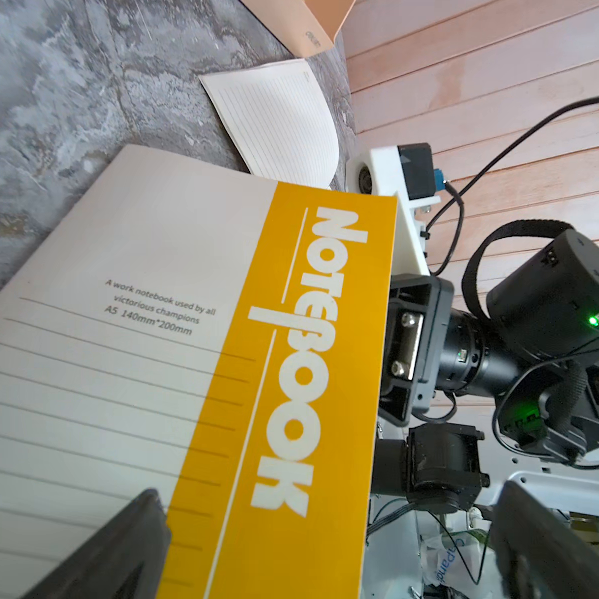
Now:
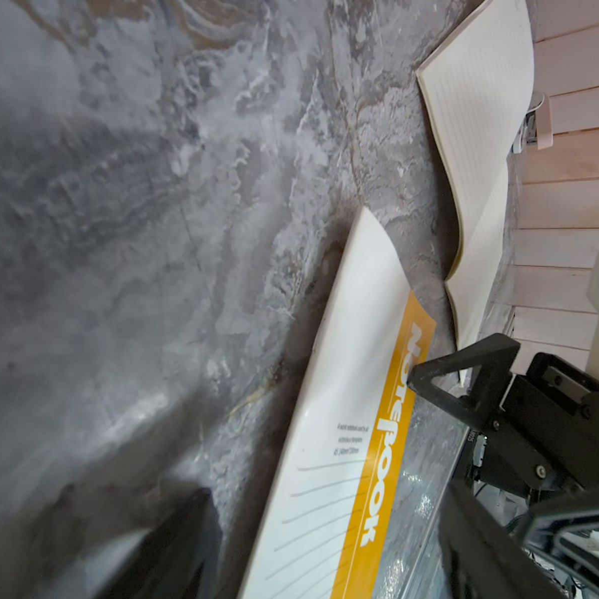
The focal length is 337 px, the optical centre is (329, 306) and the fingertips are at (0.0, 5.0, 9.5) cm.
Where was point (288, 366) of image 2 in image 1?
[33, 226]
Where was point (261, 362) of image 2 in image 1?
out of view
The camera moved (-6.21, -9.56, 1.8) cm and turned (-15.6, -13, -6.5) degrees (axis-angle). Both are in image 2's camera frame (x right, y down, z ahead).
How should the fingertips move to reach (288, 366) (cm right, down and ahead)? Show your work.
In image 1: (33, 226)
Lens distortion: small
With the camera's turn undone = (33, 226) rotated by (15.6, 13, 6.5) degrees = (139, 112)
Shift in y = 112 - 366 = -254 px
Pixels from centre = 112 - 306 = -194 px
Depth = (focal length · move down - pixels from centre · move ahead) / shift = (337 · (-9.56) - (-194) · 1.8) / (-254) = (-3221.72 - (-349.2)) / (-254) = -2872.52 / (-254) = 11.3 cm
Right of the camera = (x - centre x) · depth / focal length = (288 - 329) · 11.3 / 337 = -1.4 cm
Down from the camera = (y - centre y) · depth / focal length = (366 - 306) · 11.3 / 337 = 2.0 cm
Offset = (right, down, depth) - fingertips = (-1.4, 2.0, 11.3) - (0.0, 5.0, 9.5) = (-1.4, -3.0, 1.8) cm
Between the fingers? no
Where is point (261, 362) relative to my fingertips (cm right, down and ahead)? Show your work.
In image 1: out of view, so can't triangulate
Depth by eye ≈ 10.7 cm
Right of the camera ≈ -2.2 cm
Down from the camera ≈ 1.6 cm
Offset = (right, down, depth) - fingertips = (-2.2, 1.6, 10.7) - (0.0, 5.0, 9.5) = (-2.2, -3.4, 1.2) cm
Between the fingers? no
